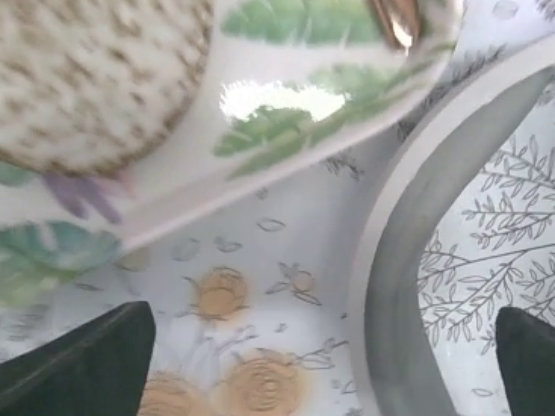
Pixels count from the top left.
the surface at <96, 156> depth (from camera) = 19.6 centimetres
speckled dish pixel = <23, 17>
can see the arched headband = Yes
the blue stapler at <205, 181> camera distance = No blue stapler visible
